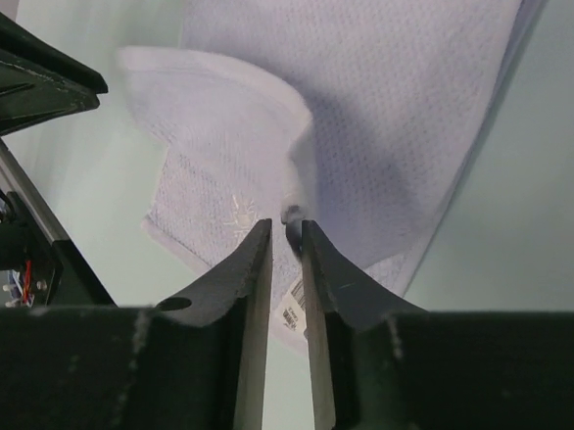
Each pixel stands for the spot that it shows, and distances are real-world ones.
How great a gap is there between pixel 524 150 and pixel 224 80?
20.6 centimetres

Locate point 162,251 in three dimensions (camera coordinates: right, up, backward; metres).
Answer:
(-0.115, -0.032, -0.340)

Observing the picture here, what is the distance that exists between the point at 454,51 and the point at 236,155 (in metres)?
0.159

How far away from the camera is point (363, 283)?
0.092m

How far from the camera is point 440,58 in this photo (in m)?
0.206

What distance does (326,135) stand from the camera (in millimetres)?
246

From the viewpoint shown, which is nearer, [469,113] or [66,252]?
[469,113]

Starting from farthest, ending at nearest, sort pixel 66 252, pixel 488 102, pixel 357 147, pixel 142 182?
pixel 66 252 → pixel 142 182 → pixel 357 147 → pixel 488 102

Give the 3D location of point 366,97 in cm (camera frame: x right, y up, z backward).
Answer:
(4.9, 7.4, -23.1)

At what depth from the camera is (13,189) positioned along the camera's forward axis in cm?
54.8

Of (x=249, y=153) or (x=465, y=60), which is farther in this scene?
(x=249, y=153)

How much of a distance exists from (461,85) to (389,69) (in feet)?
0.148

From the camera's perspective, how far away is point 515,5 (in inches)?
7.33

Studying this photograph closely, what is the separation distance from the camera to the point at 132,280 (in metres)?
0.366

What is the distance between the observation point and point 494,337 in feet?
0.126

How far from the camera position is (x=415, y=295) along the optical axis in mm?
205

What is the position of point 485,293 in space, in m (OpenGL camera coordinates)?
(0.099, -0.039, -0.186)

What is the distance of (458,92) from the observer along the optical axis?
0.653 ft

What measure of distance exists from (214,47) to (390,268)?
236mm

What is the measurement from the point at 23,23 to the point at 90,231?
417 millimetres

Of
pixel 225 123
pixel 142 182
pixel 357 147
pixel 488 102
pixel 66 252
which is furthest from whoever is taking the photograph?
pixel 66 252

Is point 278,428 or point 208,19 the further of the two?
point 208,19

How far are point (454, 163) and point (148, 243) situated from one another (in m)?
0.276
